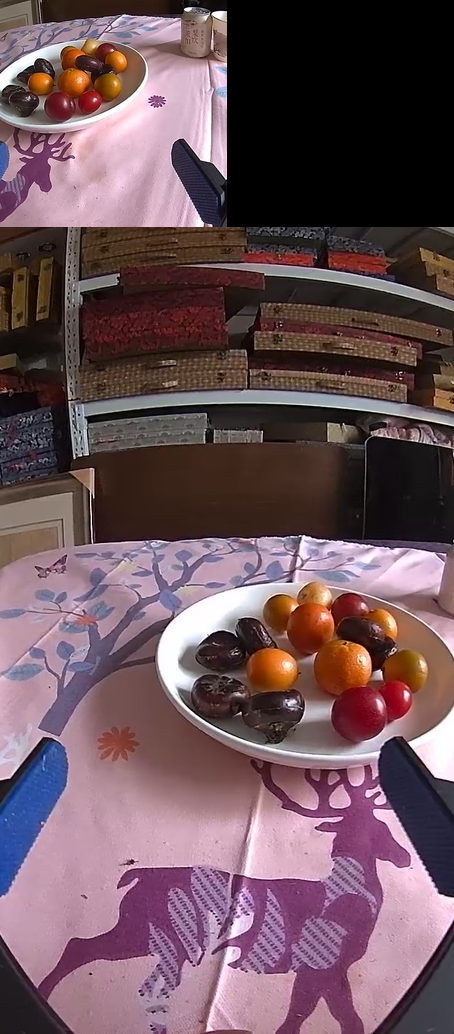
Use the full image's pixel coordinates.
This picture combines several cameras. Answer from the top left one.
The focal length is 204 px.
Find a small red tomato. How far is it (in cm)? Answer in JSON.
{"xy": [90, 101], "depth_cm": 25.7}
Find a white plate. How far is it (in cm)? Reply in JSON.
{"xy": [136, 71], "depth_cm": 31.2}
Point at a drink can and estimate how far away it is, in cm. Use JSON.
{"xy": [196, 32], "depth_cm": 33.0}
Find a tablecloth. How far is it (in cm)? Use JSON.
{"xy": [156, 190], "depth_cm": 17.0}
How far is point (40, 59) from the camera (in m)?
0.343
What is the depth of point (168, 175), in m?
0.180
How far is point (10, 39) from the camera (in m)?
0.611
